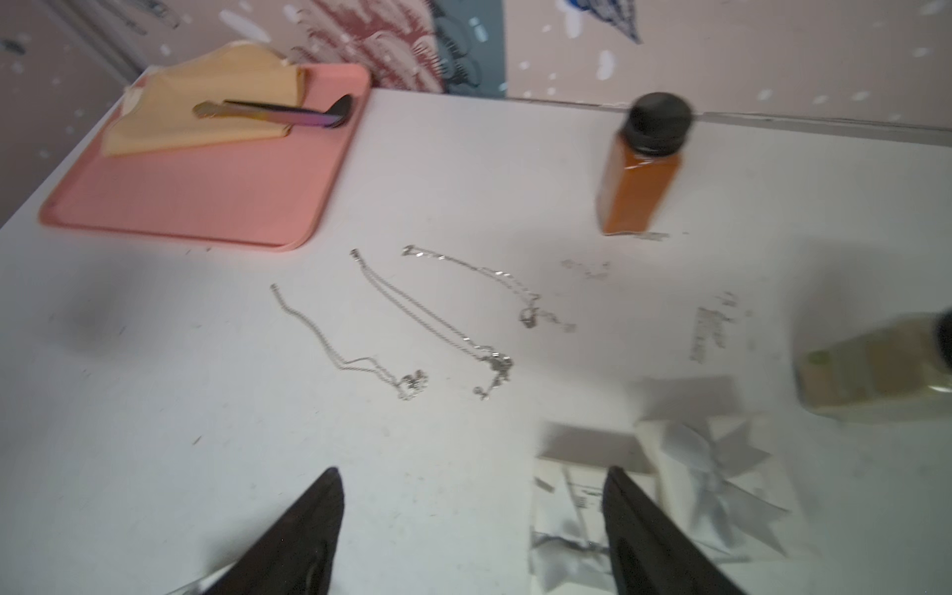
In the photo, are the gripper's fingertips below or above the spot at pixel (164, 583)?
Above
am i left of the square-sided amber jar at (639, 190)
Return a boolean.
True
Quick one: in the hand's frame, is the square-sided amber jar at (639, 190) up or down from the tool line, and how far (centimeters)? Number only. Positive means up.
4.0
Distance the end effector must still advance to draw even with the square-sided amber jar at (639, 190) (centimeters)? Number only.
19.8
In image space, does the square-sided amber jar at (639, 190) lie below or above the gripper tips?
Above
